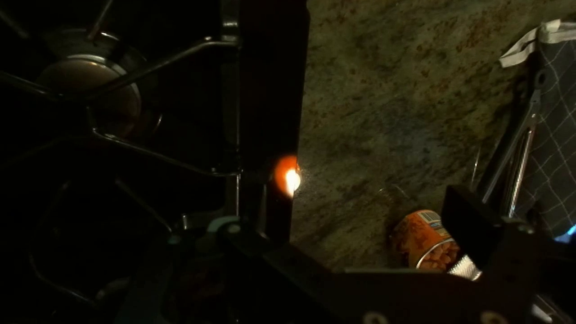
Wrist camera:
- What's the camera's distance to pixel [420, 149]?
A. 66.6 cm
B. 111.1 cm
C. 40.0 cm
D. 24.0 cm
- C
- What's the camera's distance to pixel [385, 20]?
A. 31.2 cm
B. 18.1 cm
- A
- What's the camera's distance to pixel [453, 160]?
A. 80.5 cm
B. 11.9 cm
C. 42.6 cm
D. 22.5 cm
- C
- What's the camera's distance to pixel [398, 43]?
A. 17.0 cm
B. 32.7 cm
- B
